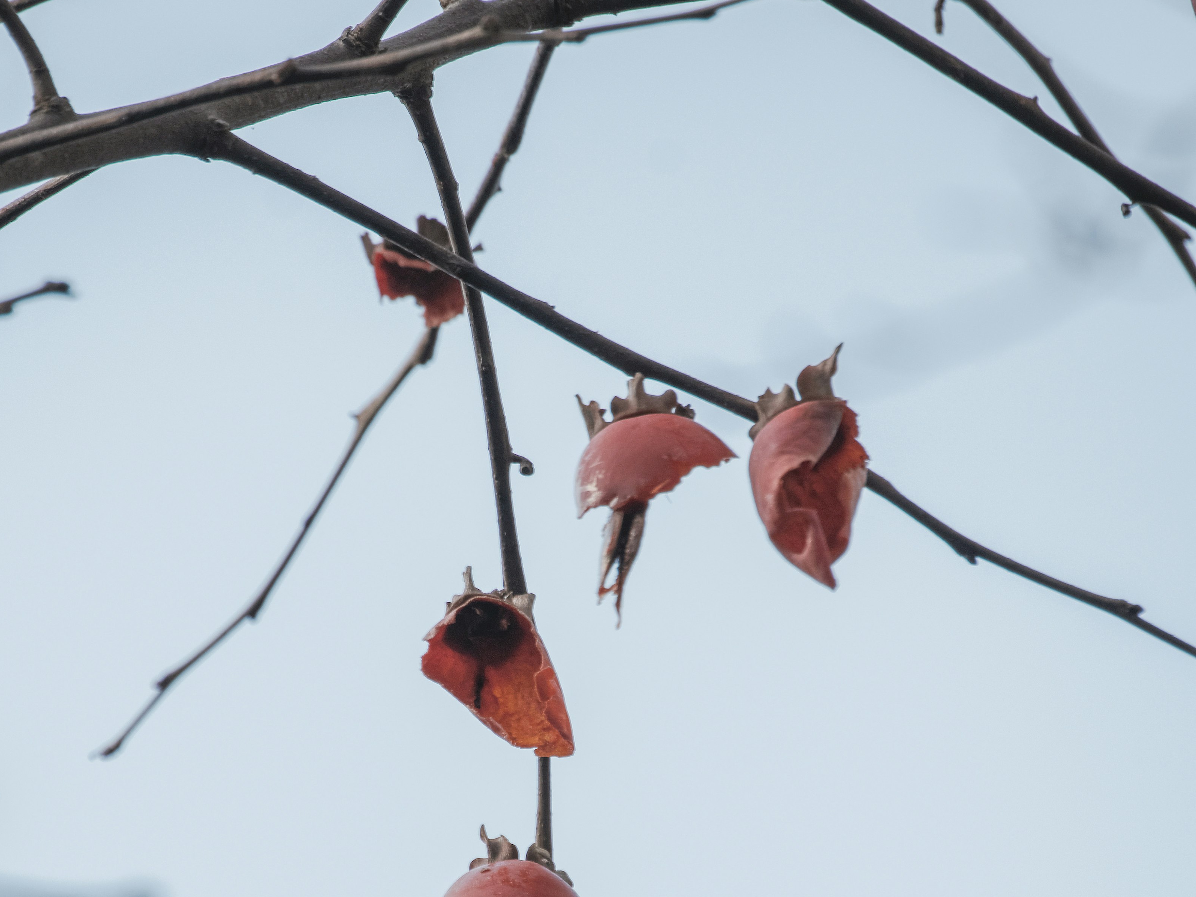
The shriveled fruit located at 807,470 width? Give it in cm. A rough figure will do. Don't use digits. three centimetres
The pink persimmon fruit located at 636,468 width? Give it in cm. A rough figure will do. Don't use digits. four centimetres
What is the maximum extent of the pink persimmon fruit located at 636,468? Give it in cm. A rough figure will do. Don't use digits. six centimetres
From where this photo was taken, how far away is the pink persimmon fruit located at 636,468? Give it in cm. A rough figure will do. Don't use digits. sixty-four centimetres
Tell me the distance between the bare branch located at 362,416 and the pink persimmon fruit located at 636,468. Give it in cm. A rough figure will do. Don't use digits. fifteen centimetres
